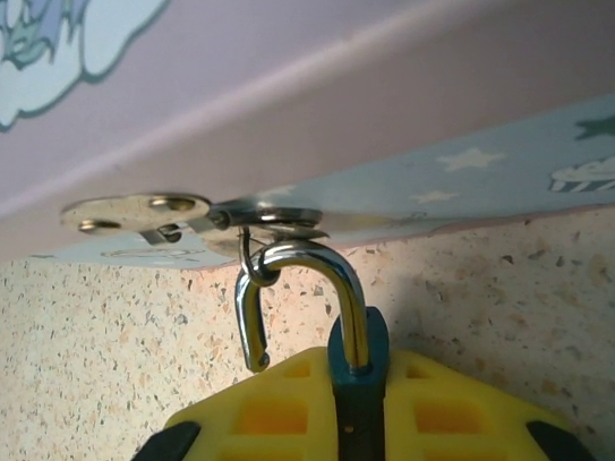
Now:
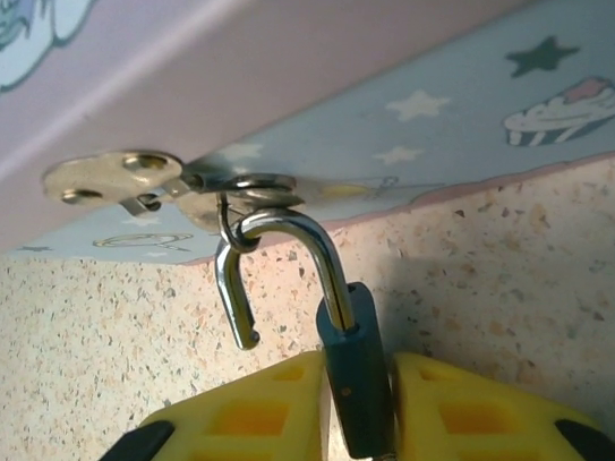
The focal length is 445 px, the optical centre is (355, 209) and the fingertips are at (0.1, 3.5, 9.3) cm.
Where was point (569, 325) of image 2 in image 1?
out of view
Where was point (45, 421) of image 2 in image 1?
[43, 445]
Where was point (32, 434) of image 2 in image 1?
[28, 457]
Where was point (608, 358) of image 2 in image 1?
out of view
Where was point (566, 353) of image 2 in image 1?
out of view
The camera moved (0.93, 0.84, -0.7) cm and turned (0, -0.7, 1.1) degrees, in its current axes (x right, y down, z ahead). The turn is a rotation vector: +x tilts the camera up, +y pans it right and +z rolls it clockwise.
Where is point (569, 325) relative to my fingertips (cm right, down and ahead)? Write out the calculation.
In image 1: out of view, so can't triangulate
Estimated depth: about 8.1 cm
Right of the camera = (x - centre x) * depth / focal length = (569 - 355) * 8.1 / 445 = 3.9 cm
Down from the camera = (y - centre y) * depth / focal length = (325 - 209) * 8.1 / 445 = 2.1 cm
From the fingertips = (right, down, depth) - fingertips = (3.9, 2.1, 8.1) - (0.1, 3.5, 9.3) = (3.8, -1.4, -1.2) cm
Would closing now pinch that exact spot? maybe
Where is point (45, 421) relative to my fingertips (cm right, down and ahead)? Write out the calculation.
In image 1: (43, 445)
Lens distortion: small
Without the rotation = (43, 445) rotated by (0, 0.7, -1.1) degrees = (56, 449)
Disparity in y = 449 - 421 = 28 px
Pixels from centre = 449 - 209 = 240 px
Depth = (focal length * move down - pixels from centre * move ahead) / disparity = (445 * 0.84 - 240 * (-0.7)) / 28 = (373.8 - (-168)) / 28 = 541.8 / 28 = 19.3 cm
Right of the camera: about -13.6 cm
Down from the camera: about 9.4 cm
From the fingertips = (right, down, depth) - fingertips = (-13.6, 9.4, 19.3) - (0.1, 3.5, 9.3) = (-13.7, 5.9, 10.0) cm
Would closing now pinch that exact spot? no
